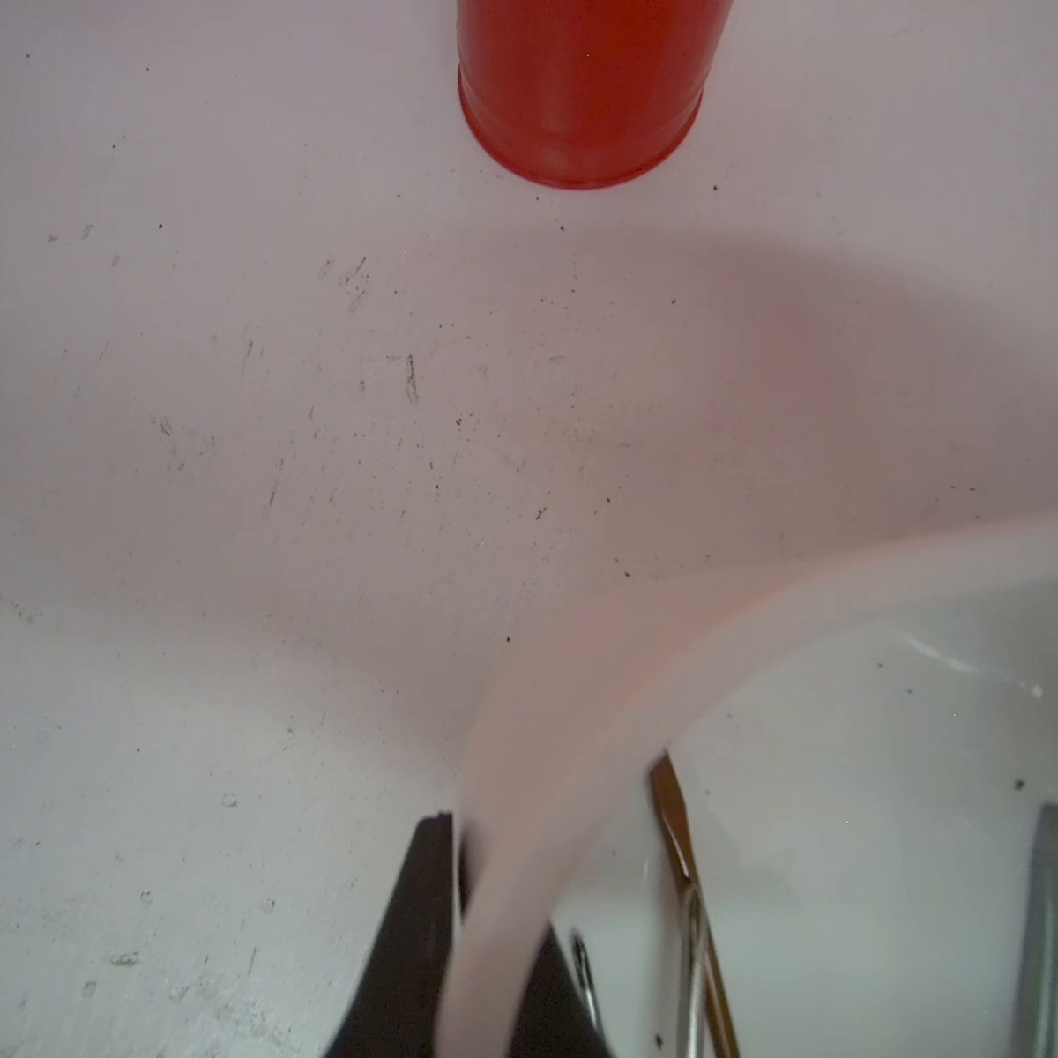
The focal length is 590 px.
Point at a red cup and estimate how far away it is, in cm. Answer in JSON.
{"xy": [582, 78], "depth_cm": 18.1}
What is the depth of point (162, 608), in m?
0.19
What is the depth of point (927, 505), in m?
0.18
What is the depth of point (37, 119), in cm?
23.8
